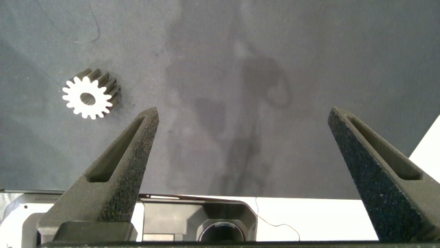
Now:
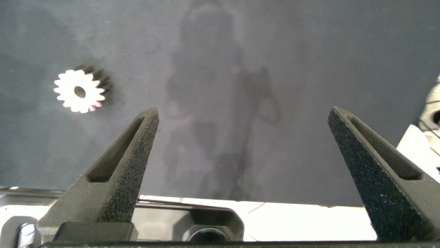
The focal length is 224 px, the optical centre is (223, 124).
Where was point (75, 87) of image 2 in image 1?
[83, 93]
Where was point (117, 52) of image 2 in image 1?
[123, 54]
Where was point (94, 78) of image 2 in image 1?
[100, 85]
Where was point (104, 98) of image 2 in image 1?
[112, 104]
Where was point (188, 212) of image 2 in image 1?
[200, 206]
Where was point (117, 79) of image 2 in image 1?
[125, 82]
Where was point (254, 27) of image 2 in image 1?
[269, 22]
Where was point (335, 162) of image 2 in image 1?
hidden
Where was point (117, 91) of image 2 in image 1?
[126, 94]
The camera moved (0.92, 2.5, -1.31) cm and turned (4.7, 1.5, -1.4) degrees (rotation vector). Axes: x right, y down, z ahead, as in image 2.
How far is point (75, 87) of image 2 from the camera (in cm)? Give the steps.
In image 1: (83, 93)
Lens distortion: small
With the camera's turn undone = (83, 93) rotated by (-4.7, -1.5, 1.4) degrees = (77, 108)
Disparity in y = 108 − 87 = 21 px
Pixels from centre = 108 − 124 = -16 px
Depth = (focal length × move down − pixels from centre × move ahead) / disparity = (224 × 2.5 − (-16) × (-1.31)) / 21 = (560 − 20.96) / 21 = 539.04 / 21 = 25.7 cm
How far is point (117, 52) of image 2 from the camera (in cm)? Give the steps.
In image 1: (123, 54)
Lens distortion: small
With the camera's turn undone = (123, 54) rotated by (-4.7, -1.5, 1.4) degrees = (120, 71)
Disparity in y = 71 − 52 = 19 px
Pixels from centre = 71 − 124 = -53 px
Depth = (focal length × move down − pixels from centre × move ahead) / disparity = (224 × 2.5 − (-53) × (-1.31)) / 19 = (560 − 69.43) / 19 = 490.57 / 19 = 25.8 cm
